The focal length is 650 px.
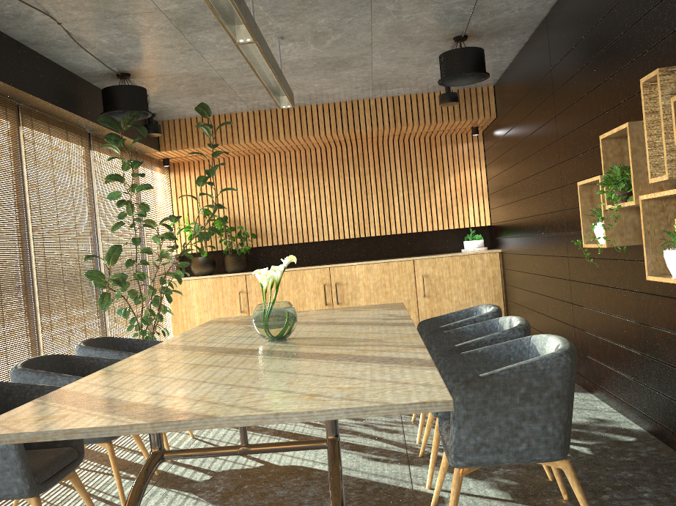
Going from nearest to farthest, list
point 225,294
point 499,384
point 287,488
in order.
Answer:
point 499,384 < point 287,488 < point 225,294

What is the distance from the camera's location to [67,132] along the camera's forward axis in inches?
268

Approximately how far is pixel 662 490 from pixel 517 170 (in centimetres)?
483

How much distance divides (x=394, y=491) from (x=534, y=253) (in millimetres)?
4185

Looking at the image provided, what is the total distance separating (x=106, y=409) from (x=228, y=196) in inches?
304

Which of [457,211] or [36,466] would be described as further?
[457,211]

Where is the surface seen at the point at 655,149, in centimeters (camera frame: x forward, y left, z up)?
(361, -175, 57)

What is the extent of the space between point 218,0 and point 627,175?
2.72 meters

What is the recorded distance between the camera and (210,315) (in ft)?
31.3

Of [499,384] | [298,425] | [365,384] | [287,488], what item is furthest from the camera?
[298,425]

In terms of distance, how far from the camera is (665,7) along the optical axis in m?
3.77

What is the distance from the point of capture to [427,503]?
12.1 feet

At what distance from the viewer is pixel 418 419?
5439 mm

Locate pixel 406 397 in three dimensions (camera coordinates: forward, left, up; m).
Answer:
(2.34, -0.25, -0.52)

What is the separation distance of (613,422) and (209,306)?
6130 millimetres

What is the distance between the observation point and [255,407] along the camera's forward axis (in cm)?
239

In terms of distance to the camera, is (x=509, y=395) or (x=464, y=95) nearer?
(x=509, y=395)

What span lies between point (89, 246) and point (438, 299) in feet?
15.7

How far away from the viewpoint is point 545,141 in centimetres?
650

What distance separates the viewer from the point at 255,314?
4.18 m

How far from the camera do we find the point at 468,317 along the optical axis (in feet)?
17.5

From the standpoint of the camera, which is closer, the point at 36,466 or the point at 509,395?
the point at 509,395

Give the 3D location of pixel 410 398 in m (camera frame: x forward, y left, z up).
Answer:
(2.32, -0.26, -0.52)
